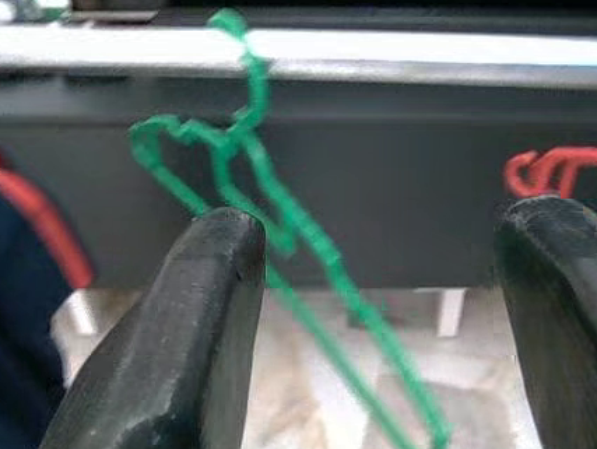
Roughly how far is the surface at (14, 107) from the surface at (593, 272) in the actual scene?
90.8cm.
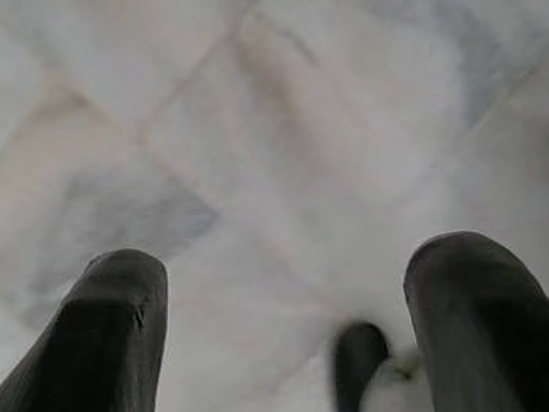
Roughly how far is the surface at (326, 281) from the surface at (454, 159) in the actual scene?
18.7cm.
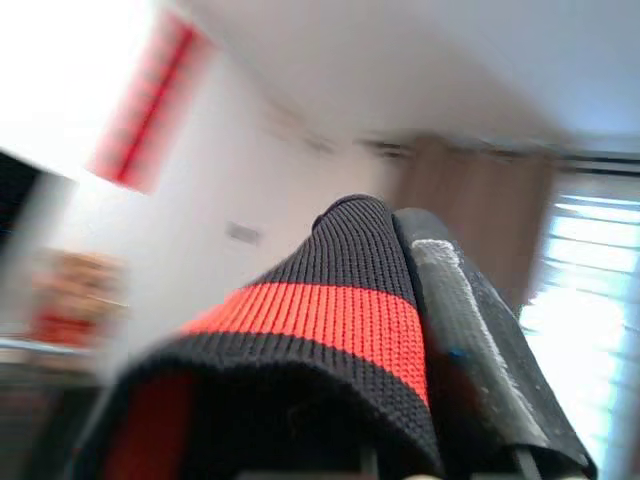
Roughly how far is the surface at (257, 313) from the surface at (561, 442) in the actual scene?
5.6cm.
